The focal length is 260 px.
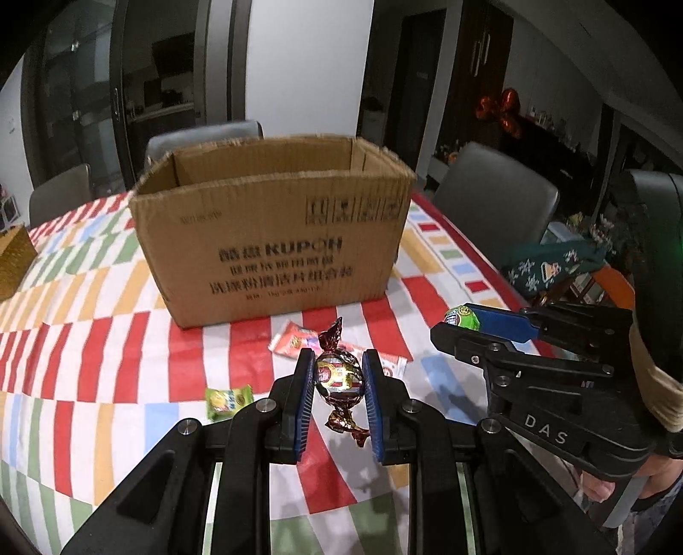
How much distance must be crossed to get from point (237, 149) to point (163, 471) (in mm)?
306

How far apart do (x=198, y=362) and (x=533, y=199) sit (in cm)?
81.1

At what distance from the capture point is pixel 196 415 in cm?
18.6

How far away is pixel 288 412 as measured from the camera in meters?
0.079

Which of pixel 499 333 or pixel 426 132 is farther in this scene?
pixel 426 132

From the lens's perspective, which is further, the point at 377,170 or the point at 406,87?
the point at 406,87

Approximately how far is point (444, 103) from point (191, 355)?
2683mm

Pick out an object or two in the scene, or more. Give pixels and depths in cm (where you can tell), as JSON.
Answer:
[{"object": "tabletop", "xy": [86, 342]}, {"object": "green candy", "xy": [229, 399], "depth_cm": 18.9}, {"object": "green lollipop", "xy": [462, 318], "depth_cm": 14.9}, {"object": "red packet", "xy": [295, 340], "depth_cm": 24.3}, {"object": "foil-wrapped chocolate candy", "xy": [340, 378], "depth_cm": 11.5}, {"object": "open cardboard box", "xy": [273, 231], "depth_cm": 19.4}]

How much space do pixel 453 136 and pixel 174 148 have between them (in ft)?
8.014

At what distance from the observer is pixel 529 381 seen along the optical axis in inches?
3.31

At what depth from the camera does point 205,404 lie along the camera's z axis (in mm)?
195

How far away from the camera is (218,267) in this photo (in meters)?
0.201

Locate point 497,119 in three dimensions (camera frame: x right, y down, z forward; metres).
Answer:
(1.536, -1.652, 1.787)

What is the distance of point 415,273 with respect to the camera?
34.7 cm

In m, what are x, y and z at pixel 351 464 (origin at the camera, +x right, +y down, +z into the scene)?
(0.011, 0.138, 0.176)

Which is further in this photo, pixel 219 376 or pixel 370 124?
pixel 370 124

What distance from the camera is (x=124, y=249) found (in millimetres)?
327

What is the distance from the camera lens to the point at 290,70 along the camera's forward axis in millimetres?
920
